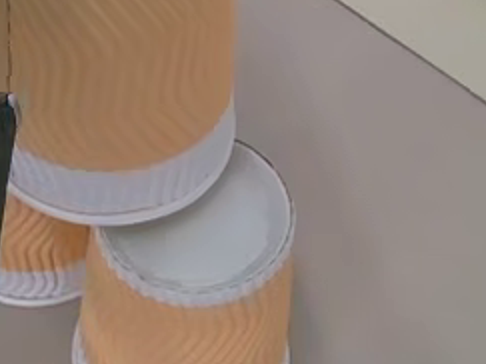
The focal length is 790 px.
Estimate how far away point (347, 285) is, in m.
0.30
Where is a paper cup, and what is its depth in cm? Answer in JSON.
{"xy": [185, 307], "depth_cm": 20.5}
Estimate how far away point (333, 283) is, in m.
0.30
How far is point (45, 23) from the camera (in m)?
0.17
